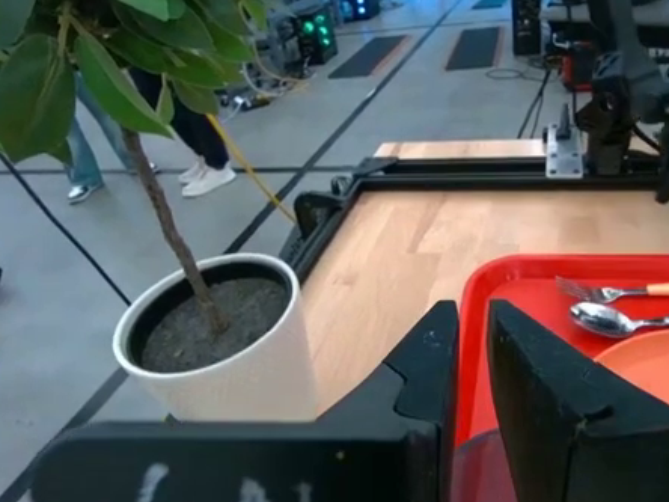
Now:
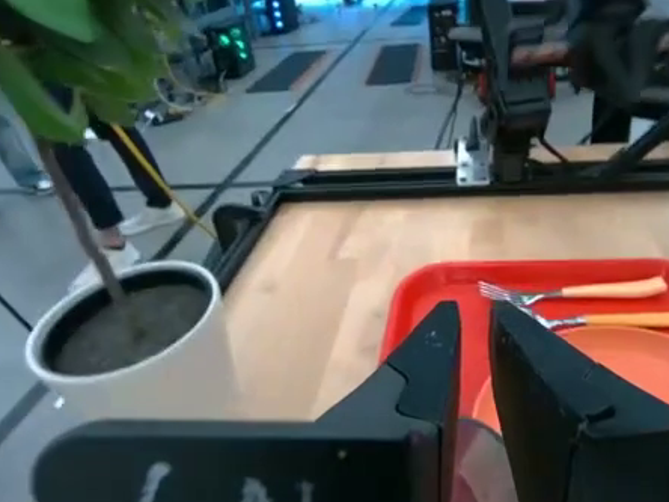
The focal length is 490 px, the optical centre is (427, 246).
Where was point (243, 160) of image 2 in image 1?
[323, 145]
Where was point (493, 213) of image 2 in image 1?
[586, 208]
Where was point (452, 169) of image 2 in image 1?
[541, 160]
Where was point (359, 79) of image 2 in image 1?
[439, 63]
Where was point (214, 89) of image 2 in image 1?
[298, 75]
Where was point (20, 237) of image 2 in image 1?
[125, 214]
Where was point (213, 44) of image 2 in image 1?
[298, 31]
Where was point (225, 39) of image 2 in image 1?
[309, 26]
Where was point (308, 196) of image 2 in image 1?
[389, 185]
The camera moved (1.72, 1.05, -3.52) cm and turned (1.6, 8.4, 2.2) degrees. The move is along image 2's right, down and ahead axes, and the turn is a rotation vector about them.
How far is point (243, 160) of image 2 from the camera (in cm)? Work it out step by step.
In image 1: (323, 145)
Lens distortion: small
Corrected for the turn = (323, 145) rotated by (-1.6, -8.4, -2.2) degrees = (242, 161)
Disparity in x = 242 − 243 = -1 px, too small to triangulate
Depth ≈ 307.7 cm
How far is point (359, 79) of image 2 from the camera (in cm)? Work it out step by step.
In image 1: (439, 63)
Lens distortion: small
Corrected for the turn = (439, 63) rotated by (-1.6, -8.4, -2.2) degrees = (360, 78)
Disparity in x = 360 − 359 = 1 px, too small to triangulate
Depth ≈ 432.8 cm
